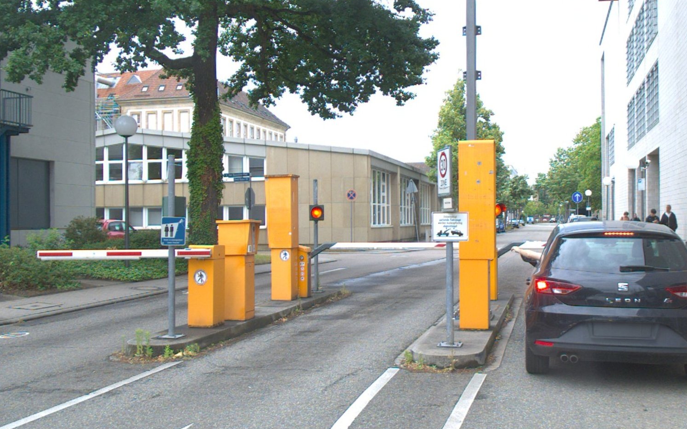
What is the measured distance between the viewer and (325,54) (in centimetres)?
2466

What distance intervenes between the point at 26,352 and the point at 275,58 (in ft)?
60.2

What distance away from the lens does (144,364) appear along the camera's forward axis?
25.9 feet

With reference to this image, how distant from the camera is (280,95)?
27346mm

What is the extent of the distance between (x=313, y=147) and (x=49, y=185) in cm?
1602

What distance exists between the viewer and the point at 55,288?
51.6ft

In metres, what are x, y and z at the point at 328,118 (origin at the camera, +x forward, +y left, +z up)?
(27.24, 0.54, 3.37)

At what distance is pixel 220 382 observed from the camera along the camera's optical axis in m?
7.08

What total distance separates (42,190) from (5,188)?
299 centimetres

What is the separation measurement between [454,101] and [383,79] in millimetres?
29492

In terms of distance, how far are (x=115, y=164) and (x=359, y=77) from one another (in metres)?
22.6

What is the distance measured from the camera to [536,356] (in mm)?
6916

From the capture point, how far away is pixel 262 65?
2510cm

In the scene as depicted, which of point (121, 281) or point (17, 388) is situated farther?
point (121, 281)

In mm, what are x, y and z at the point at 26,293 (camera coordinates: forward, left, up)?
(15106, 6332, -1506)

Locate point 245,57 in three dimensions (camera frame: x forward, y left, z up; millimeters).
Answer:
(29687, 3877, 5962)

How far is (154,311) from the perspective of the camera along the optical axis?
13066 millimetres

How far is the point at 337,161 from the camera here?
39.4m

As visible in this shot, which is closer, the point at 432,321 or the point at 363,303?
the point at 432,321

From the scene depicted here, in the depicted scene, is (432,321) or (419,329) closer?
(419,329)

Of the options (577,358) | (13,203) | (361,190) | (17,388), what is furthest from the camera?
(361,190)

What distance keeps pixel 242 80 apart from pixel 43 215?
7.99m

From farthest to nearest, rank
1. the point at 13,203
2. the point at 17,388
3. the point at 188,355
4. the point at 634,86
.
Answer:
the point at 634,86 > the point at 13,203 > the point at 188,355 > the point at 17,388
